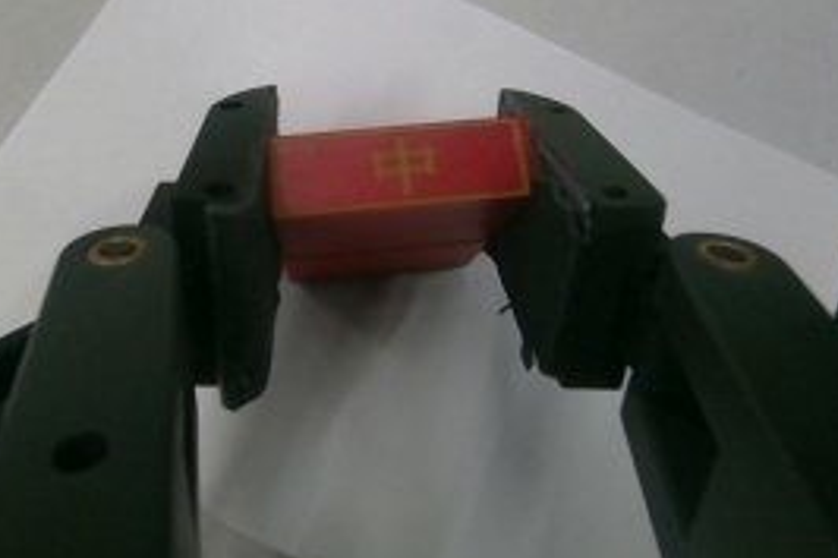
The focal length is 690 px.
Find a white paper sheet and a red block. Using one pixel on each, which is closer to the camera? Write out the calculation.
White paper sheet: at (417, 468), depth ≈ 11.5 cm
Red block: at (392, 197), depth ≈ 8.7 cm
Comparison: 8.7 < 11.5
Closer to the camera: red block
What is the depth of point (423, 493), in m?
0.114
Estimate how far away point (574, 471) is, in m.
0.116
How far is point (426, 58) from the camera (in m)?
0.137
